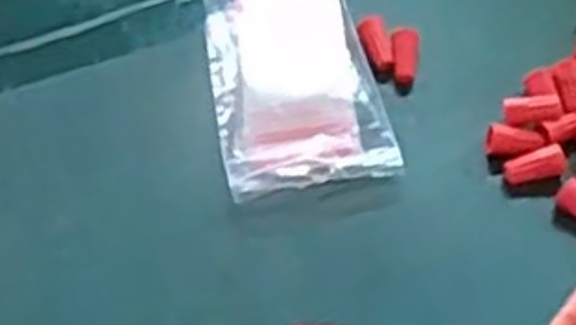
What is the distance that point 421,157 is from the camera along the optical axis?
46.1cm

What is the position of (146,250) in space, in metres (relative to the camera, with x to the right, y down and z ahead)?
(-0.053, 0.033, 0.445)

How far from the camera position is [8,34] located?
519mm

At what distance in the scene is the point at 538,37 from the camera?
50.1 cm

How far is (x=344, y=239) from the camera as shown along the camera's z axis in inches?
17.42

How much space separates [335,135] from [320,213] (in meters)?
0.03

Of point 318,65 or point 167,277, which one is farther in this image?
point 318,65

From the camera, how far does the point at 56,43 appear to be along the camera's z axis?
1.686ft

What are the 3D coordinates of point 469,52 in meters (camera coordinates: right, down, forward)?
(0.076, -0.046, 0.497)

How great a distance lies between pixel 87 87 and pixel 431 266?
0.16m

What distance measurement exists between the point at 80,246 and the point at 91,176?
0.03 meters

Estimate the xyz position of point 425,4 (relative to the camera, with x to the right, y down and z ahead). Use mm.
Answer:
(59, -68, 513)

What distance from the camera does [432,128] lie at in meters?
0.47

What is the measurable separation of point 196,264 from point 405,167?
8.9cm

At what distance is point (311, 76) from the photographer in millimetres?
480

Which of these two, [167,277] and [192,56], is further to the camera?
[192,56]

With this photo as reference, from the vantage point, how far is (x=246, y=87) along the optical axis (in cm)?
48.0

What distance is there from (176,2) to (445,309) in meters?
0.18

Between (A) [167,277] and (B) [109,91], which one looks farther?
(B) [109,91]

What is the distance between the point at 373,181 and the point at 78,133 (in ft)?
0.40

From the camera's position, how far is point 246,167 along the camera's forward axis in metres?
0.46
